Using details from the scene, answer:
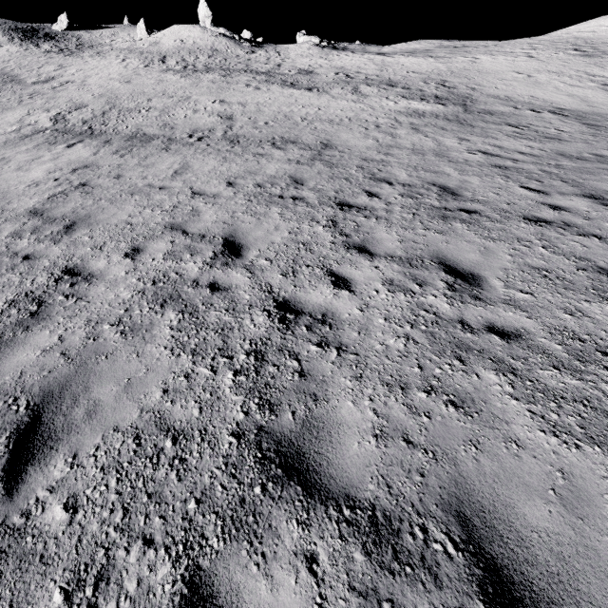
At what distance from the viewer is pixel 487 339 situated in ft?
12.5

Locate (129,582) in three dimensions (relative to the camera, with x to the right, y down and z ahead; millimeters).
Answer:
(-1161, 1858, 2025)

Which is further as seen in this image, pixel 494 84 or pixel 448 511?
pixel 494 84

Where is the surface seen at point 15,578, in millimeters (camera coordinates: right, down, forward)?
(-1951, 1854, 2057)

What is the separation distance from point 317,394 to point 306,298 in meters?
1.74

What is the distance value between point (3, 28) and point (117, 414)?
7828 cm

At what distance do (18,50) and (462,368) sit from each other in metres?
65.3

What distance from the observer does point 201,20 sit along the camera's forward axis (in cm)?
4256

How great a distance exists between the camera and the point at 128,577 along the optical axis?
205cm

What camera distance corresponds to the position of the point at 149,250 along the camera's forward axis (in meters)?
5.99

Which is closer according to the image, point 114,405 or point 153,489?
point 153,489

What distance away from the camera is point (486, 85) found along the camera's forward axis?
20.8 meters

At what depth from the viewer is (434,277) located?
16.1 ft

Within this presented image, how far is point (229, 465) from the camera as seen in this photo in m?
2.63

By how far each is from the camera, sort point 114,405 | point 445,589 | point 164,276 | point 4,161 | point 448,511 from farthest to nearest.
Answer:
point 4,161 > point 164,276 > point 114,405 > point 448,511 > point 445,589

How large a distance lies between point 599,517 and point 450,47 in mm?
49513

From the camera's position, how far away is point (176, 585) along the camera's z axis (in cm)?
201

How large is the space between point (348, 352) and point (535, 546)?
2.19 meters

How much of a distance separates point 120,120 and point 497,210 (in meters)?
19.5

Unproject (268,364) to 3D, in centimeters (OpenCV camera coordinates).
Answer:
(-42, 71, 356)

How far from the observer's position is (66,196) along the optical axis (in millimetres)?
8695

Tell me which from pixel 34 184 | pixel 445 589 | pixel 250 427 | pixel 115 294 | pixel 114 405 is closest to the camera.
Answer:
pixel 445 589
